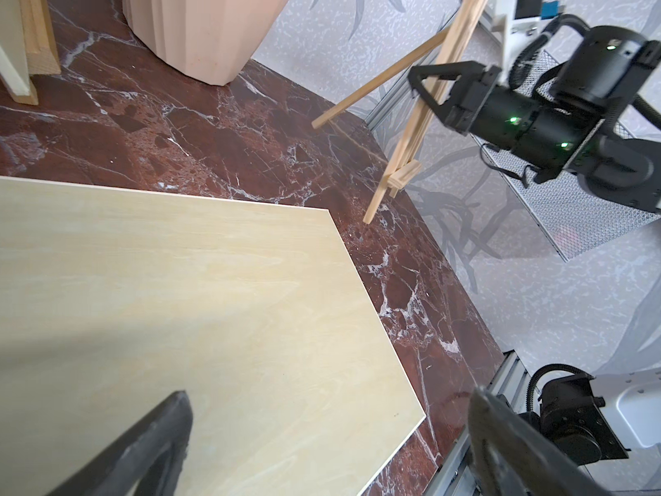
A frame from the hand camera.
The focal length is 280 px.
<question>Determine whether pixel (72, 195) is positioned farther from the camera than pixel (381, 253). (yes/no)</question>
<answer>No.</answer>
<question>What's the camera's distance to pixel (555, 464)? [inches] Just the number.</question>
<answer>2.5</answer>
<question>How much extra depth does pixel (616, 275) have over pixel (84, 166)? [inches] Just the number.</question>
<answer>12.9</answer>
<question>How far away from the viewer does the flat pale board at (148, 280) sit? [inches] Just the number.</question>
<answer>8.6</answer>
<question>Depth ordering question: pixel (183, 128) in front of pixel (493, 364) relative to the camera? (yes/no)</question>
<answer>Yes.</answer>
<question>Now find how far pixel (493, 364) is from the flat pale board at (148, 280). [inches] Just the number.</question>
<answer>24.7</answer>
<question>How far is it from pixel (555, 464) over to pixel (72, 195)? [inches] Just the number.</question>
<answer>12.0</answer>
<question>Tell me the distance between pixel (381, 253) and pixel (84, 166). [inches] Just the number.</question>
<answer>16.2</answer>
